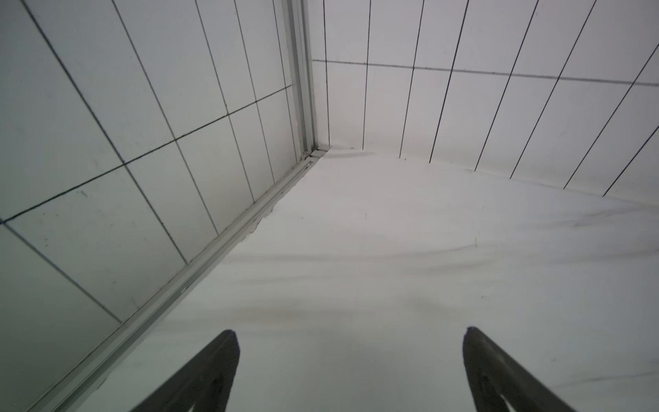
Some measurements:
> How far back is the spot at (580, 66) relative to the spot at (157, 46), as seen by the camera, in cm? Number only.
8.2
> At what distance from the camera does the spot at (117, 77) appear, in cm? Number only.
23.5
> How far off is the spot at (111, 37) from whoever took this picture, in cm? Number only.
22.4
> Between the spot at (350, 242) and the spot at (488, 186), what's the distance, in cm? Number only.
29.4
> The spot at (157, 46) from the spot at (461, 120), distance, in cm? Number only.
46.9
> Between the spot at (350, 242) and the spot at (461, 120), which is further from where the shot was taken?
spot at (461, 120)
> What's the depth to the spot at (488, 186), in cm? Number only.
42.5
> Can you estimate how far the spot at (117, 77) is from the spot at (580, 66), in cm? Number only.
59.7
